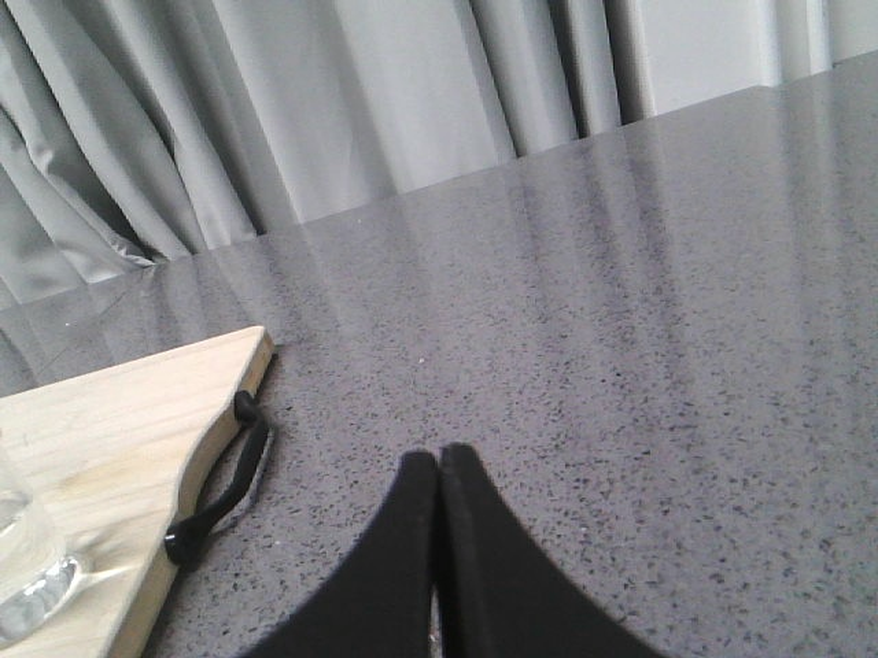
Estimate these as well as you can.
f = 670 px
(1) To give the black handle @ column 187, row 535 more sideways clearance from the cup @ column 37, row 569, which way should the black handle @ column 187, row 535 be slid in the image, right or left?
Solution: right
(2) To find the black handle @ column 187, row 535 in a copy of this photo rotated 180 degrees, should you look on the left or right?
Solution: right
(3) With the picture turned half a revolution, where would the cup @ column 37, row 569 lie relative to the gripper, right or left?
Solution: right
